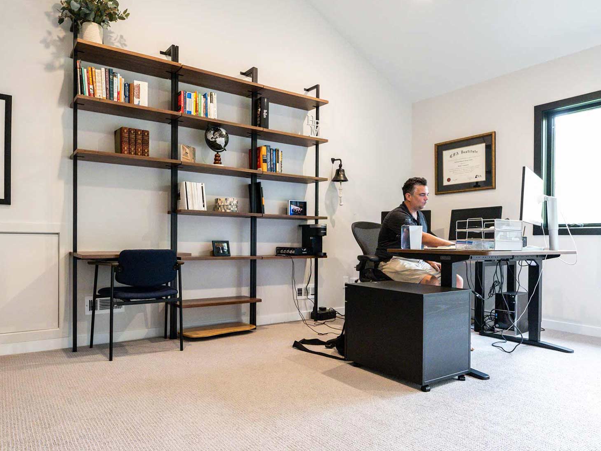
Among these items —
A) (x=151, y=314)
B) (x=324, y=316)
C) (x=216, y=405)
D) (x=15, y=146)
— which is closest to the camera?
(x=216, y=405)

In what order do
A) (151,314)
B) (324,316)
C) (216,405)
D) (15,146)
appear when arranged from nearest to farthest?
1. (216,405)
2. (15,146)
3. (151,314)
4. (324,316)

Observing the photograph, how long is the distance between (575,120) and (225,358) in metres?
3.99

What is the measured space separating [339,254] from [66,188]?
113 inches

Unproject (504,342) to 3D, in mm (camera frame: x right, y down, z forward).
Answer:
(1701, 984, 3706)

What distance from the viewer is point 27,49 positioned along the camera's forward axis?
10.2ft

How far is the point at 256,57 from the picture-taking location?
4358 mm

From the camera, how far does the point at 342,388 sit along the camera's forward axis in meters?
2.44

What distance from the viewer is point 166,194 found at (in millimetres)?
3725

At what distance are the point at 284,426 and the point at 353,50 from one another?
14.7ft

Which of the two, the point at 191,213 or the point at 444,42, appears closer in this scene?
the point at 191,213

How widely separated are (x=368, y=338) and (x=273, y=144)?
2443mm

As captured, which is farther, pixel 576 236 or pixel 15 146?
pixel 576 236

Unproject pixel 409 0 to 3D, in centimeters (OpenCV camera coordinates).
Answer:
(106, -222, 435)

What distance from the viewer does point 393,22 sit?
4.65m

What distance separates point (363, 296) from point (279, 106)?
2.53 m

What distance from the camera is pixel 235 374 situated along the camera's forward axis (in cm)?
264

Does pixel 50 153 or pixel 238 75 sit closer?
pixel 50 153

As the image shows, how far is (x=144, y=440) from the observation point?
1.74 metres

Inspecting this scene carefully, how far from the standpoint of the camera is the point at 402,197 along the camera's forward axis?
5.62m

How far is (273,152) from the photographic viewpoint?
4.22 metres

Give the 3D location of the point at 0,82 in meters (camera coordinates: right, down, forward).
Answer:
(-2.19, -1.04, 3.01)

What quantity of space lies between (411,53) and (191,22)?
2.48 m
